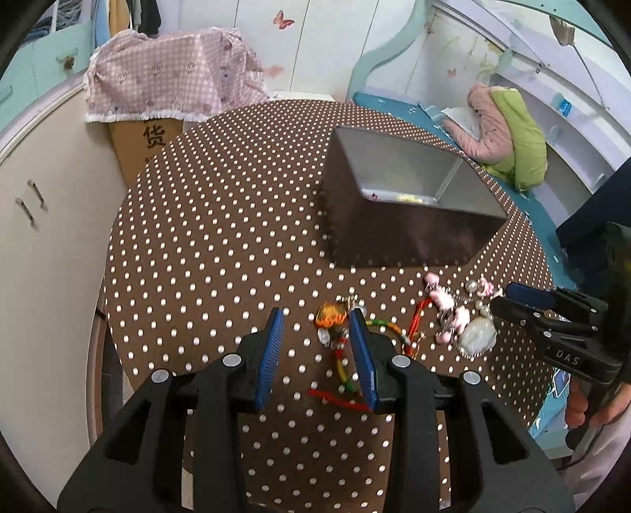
- How far away from the viewer does the spot at pixel 262,230 sit?
- 18.7 centimeters.
- What's the distance from my viewpoint to the spot at pixel 171,135?
- 73.1 centimeters.
- The spot at pixel 378,159: more than 9 centimeters from the lens or not? Yes or no?
- Yes.
- From the camera's point of view, which is nearer: the spot at pixel 324,74 or the spot at pixel 312,418?
- The spot at pixel 312,418.
